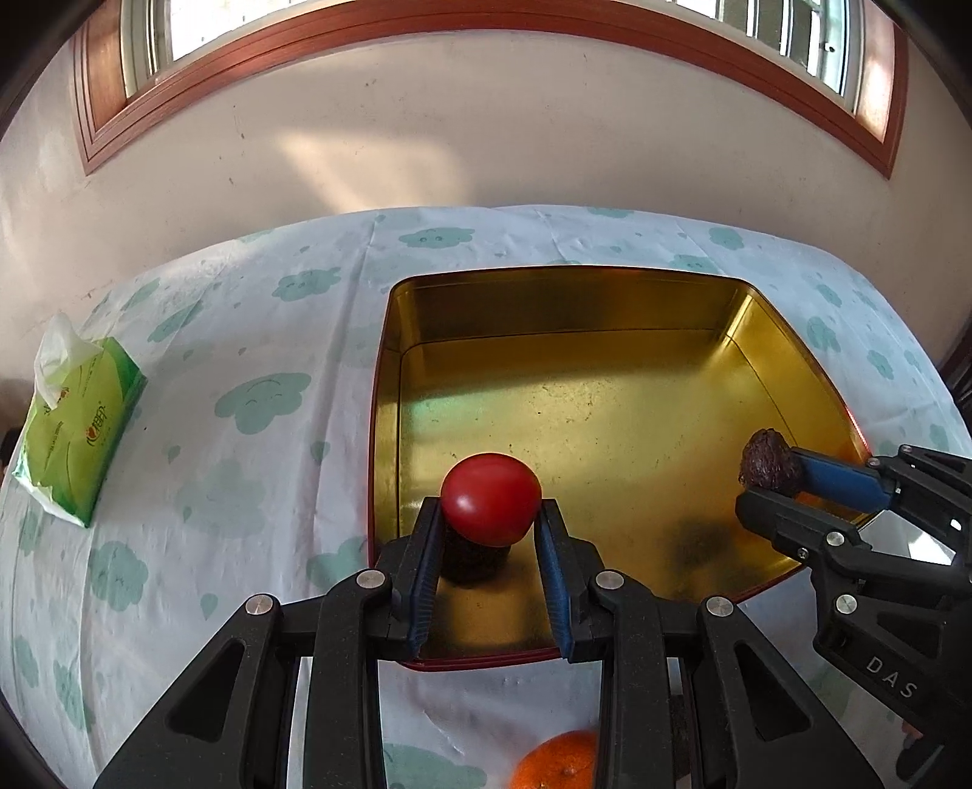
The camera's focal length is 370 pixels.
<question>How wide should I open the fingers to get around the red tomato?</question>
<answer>2.9 centimetres</answer>
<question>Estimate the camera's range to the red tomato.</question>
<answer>10.5 centimetres</answer>
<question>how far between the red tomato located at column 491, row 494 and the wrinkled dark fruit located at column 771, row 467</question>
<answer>10.6 centimetres</answer>
